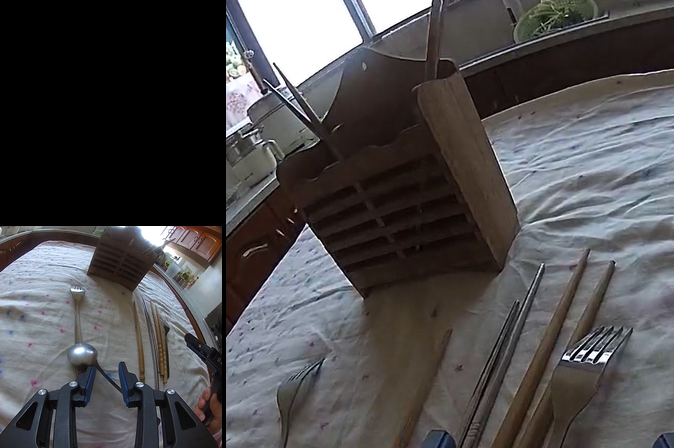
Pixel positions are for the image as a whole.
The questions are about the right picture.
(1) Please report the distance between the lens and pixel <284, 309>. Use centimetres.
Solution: 45.2 centimetres
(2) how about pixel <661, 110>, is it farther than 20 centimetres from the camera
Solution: yes
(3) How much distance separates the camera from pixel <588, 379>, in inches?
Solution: 6.7 inches
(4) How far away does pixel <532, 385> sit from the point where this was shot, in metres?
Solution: 0.194 metres
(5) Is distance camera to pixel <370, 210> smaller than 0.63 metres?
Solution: yes
